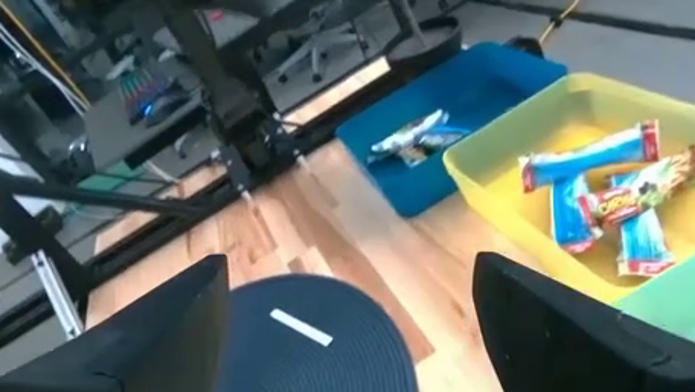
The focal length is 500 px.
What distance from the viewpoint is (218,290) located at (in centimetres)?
9.2

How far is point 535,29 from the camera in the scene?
255.8 centimetres

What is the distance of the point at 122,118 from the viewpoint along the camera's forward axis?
4.041 ft

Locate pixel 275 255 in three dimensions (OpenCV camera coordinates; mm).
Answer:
(-96, 78, 643)

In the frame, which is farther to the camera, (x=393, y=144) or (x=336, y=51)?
(x=336, y=51)

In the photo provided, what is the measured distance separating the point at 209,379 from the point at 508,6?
124.31 inches

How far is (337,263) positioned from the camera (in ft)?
1.92

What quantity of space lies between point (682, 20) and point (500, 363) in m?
2.51

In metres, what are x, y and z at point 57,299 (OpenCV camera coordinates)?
(-0.433, 0.155, 0.700)

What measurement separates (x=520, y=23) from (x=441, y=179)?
2.43 metres

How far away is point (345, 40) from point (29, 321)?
10.099ft

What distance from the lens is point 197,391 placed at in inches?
3.26

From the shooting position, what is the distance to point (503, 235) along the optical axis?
1.682 ft

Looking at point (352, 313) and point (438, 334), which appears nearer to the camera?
point (438, 334)

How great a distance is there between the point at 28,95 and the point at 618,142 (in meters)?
3.78

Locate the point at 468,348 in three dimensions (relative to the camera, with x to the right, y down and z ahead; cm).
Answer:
(10.2, 13.0, 43.3)

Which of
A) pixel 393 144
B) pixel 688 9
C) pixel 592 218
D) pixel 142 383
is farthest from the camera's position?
pixel 688 9

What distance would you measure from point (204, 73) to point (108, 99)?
93.5cm

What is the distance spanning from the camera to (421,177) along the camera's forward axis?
0.57m

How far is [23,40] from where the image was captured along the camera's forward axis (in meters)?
3.08

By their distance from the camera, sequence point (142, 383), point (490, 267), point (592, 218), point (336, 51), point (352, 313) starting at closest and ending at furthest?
point (142, 383) < point (490, 267) < point (592, 218) < point (352, 313) < point (336, 51)

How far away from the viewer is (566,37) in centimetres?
240.8

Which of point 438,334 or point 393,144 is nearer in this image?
point 438,334
